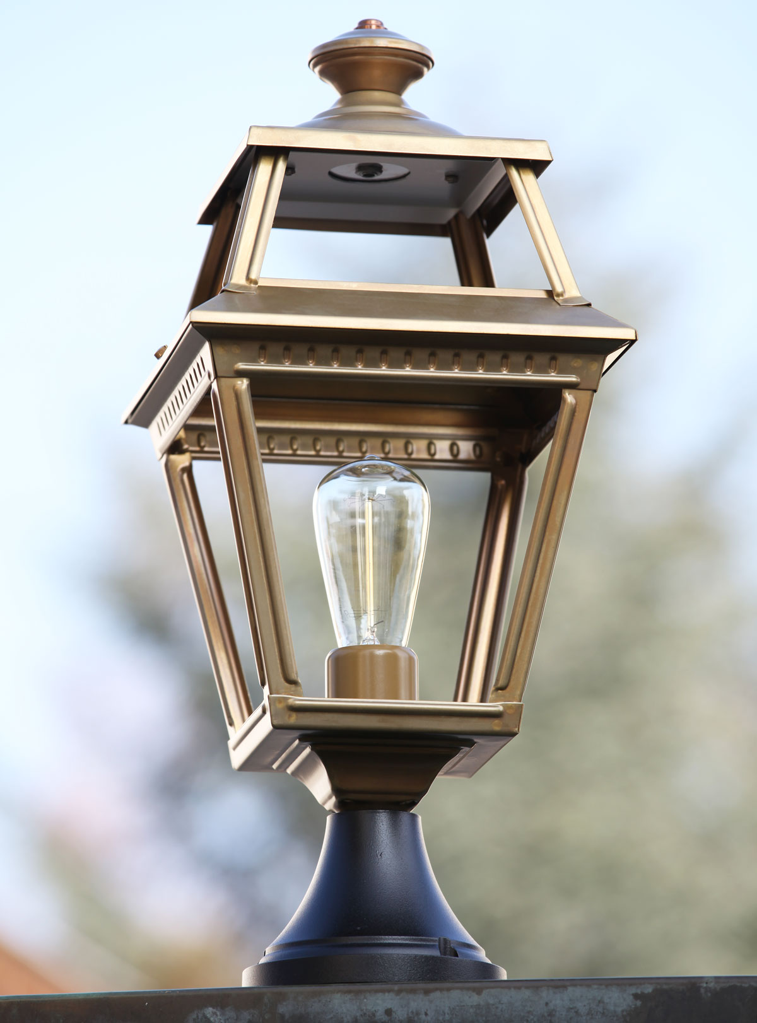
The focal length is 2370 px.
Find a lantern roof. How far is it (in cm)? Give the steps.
Location: (391, 340)
Edges: (166, 352), (632, 335)
Apparent size = √((632 − 166)² + (352 − 335)²) = 466 px
Real size ≈ 24.8 cm
Distance from the camera = focal length × real size ÷ apparent size = 2370 × 24.8 ÷ 466 = 126.1 cm
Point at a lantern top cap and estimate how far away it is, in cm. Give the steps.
Location: (373, 81)
Edges: (328, 42), (455, 134)
Apparent size = √((455 − 328)² + (134 − 42)²) = 157 px
Real size ≈ 9.4 cm
Distance from the camera = focal length × real size ÷ apparent size = 2370 × 9.4 ÷ 157 = 141.9 cm
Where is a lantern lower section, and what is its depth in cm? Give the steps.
Location: (373, 745)
Edges: (229, 751), (516, 735)
Apparent size = √((516 − 229)² + (751 − 735)²) = 287 px
Real size ≈ 15.7 cm
Distance from the camera = focal length × real size ÷ apparent size = 2370 × 15.7 ÷ 287 = 129.6 cm
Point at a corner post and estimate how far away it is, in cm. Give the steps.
Location: (542, 546)
Edges: (505, 700), (579, 393)
Apparent size = √((579 − 505)² + (700 − 393)²) = 316 px
Real size ≈ 17.1 cm
Distance from the camera = focal length × real size ÷ apparent size = 2370 × 17.1 ÷ 316 = 128.2 cm
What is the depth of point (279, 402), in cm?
143.4
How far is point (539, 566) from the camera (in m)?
1.289
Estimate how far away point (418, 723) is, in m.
1.256
